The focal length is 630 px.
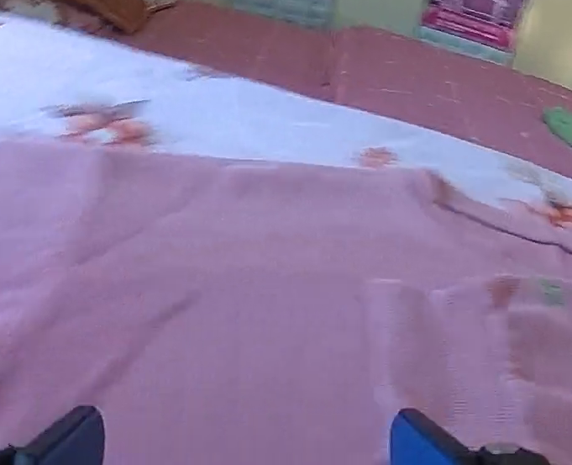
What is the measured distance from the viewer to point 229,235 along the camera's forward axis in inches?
11.02

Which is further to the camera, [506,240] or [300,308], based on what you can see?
[506,240]

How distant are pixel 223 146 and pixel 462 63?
1.612m

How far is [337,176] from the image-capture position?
34.8 cm

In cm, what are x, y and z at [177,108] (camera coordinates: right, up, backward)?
(-6.8, 7.8, -38.8)

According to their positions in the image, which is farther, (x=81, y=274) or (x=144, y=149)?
(x=144, y=149)

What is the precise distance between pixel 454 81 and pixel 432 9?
874mm

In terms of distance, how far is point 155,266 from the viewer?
0.818 feet

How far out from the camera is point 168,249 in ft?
0.858

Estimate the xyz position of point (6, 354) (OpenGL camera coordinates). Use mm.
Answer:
(-92, -39, -190)

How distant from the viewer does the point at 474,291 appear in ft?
0.907

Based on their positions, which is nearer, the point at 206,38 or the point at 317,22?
the point at 206,38

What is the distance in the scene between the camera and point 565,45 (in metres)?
2.328

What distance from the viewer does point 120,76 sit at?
0.410m

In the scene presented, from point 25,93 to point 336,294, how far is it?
23.7 cm

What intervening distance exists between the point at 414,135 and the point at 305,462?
30.0 centimetres

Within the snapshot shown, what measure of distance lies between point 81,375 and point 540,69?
2569mm

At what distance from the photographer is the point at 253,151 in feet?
1.186

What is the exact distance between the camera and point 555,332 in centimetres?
26.5

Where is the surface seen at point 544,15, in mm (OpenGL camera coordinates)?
(1042, 879, -2273)

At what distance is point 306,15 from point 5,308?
7.560ft

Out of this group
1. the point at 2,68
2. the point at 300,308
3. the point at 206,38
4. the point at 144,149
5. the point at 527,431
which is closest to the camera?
the point at 527,431

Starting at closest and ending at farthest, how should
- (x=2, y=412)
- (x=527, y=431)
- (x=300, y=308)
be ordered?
(x=2, y=412), (x=527, y=431), (x=300, y=308)
